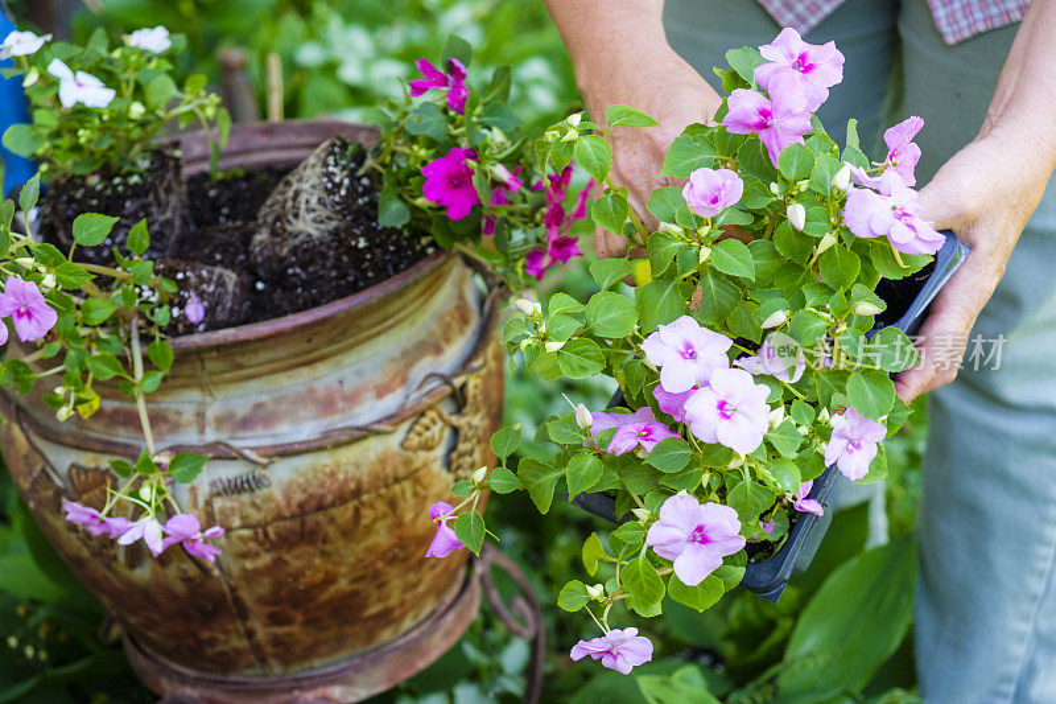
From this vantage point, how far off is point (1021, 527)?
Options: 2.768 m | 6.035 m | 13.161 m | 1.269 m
1.269 m

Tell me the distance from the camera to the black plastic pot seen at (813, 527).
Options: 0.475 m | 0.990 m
0.990 m

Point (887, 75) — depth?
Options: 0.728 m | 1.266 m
1.266 m

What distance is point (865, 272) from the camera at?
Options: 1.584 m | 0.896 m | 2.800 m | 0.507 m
0.896 m

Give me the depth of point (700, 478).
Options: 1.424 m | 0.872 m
0.872 m

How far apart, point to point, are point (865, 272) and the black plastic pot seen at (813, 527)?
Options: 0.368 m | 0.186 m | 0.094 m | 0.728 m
0.186 m

